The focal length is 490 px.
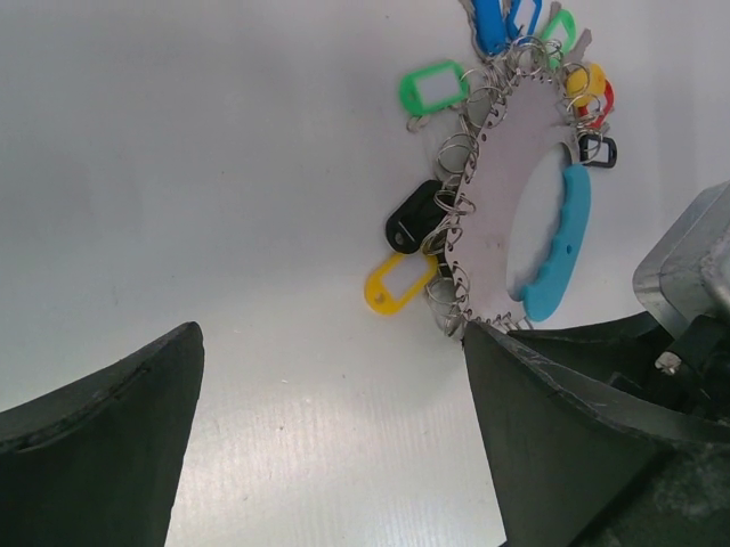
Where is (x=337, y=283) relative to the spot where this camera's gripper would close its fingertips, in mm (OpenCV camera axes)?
(-4, -14, 82)

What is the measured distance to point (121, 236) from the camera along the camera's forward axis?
17.5cm

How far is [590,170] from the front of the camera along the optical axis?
1.181ft

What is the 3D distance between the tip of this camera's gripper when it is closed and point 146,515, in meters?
0.07

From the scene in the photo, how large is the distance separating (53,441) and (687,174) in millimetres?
525

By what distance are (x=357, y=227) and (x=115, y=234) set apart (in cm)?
10.8

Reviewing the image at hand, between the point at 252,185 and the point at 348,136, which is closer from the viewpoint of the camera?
the point at 252,185

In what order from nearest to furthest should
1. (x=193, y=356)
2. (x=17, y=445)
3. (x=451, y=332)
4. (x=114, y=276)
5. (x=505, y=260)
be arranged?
(x=17, y=445) < (x=193, y=356) < (x=114, y=276) < (x=451, y=332) < (x=505, y=260)

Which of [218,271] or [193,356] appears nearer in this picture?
[193,356]

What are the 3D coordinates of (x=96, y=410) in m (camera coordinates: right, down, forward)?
(-0.046, 0.024, 0.082)

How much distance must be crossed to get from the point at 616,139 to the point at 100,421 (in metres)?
0.40

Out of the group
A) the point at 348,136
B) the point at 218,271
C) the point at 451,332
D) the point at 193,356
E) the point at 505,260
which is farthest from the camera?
the point at 505,260

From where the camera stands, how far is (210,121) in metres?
0.20

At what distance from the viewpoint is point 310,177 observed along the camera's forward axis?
0.730 ft

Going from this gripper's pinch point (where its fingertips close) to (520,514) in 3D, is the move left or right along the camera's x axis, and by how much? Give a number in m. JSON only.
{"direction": "right", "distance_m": 0.044}

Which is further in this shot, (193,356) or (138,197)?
(138,197)

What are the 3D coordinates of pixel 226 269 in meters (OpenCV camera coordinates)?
(-0.057, -0.002, 0.199)

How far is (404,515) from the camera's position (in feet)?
0.84

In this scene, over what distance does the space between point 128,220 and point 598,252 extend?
0.32 metres

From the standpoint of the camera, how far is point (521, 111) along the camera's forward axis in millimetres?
306

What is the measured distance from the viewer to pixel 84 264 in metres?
0.17

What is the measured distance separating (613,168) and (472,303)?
0.19 m

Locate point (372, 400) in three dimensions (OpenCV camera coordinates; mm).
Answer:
(3, 63, 244)

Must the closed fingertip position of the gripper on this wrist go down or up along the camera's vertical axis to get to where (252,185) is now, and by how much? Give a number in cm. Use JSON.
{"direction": "up", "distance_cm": 5.6}

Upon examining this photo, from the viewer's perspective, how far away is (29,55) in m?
0.16

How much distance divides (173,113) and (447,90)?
0.501 feet

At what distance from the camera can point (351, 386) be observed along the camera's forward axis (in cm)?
23.6
